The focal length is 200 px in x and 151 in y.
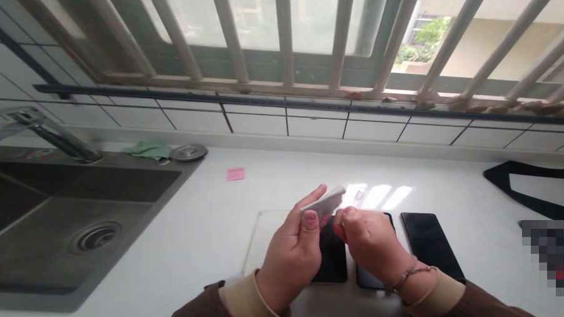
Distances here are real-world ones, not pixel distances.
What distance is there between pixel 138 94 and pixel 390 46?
0.560 metres

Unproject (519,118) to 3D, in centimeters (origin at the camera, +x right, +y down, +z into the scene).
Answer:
(56.2, -13.0, 38.4)

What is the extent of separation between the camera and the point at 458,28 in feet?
1.031

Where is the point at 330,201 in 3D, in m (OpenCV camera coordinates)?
(0.069, 0.082, 0.270)

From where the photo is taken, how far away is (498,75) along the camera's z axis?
607 mm

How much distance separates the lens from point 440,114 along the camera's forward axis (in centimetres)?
41.9

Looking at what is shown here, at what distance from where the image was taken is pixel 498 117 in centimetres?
39.4

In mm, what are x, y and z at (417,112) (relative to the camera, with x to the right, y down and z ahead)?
(319, -145, 429)

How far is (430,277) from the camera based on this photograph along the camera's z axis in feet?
0.631

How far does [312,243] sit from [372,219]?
3.32 inches

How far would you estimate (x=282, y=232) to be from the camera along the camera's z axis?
0.245 m

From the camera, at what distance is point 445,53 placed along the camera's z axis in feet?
1.118

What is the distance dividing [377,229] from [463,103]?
0.427 metres

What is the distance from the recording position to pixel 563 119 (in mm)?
360

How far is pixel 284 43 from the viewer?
40.1cm
